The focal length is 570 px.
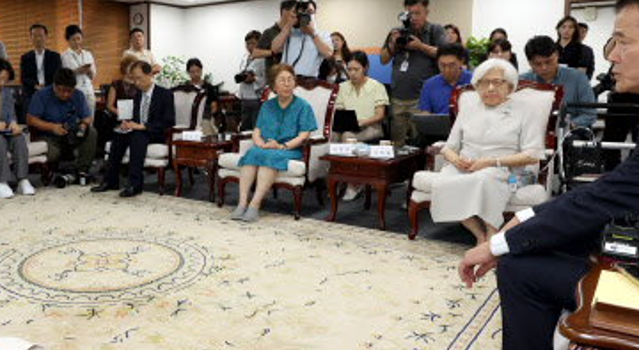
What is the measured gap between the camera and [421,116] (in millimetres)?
4657

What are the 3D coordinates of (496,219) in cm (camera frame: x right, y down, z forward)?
(106, 28, 373)

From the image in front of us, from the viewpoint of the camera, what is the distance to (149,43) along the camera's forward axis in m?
12.7

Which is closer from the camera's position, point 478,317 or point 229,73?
point 478,317

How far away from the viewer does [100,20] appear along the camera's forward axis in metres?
11.8

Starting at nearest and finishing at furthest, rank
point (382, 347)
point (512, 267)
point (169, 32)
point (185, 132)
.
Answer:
point (512, 267) < point (382, 347) < point (185, 132) < point (169, 32)

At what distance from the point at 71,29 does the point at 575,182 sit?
5817 millimetres

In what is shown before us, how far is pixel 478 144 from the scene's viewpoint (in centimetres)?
393

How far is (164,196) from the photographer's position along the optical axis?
533cm

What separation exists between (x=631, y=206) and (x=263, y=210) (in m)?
3.48

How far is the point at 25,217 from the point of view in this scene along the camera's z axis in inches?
171

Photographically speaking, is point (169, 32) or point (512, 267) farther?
point (169, 32)

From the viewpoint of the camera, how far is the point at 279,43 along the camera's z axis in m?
5.67

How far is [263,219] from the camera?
4542 millimetres

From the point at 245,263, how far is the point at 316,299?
0.68 metres

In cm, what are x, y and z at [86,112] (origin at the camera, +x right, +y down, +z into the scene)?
(-253, -68, 590)

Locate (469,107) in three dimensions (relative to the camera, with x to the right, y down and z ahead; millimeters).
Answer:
(958, -439, 4005)

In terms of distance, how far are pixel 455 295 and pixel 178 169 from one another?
300 cm

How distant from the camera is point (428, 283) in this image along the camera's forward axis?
3265mm

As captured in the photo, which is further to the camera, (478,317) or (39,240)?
(39,240)

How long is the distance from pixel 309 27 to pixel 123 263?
10.1ft

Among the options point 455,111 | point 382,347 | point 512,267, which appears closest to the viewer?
point 512,267

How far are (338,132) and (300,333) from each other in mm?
3012
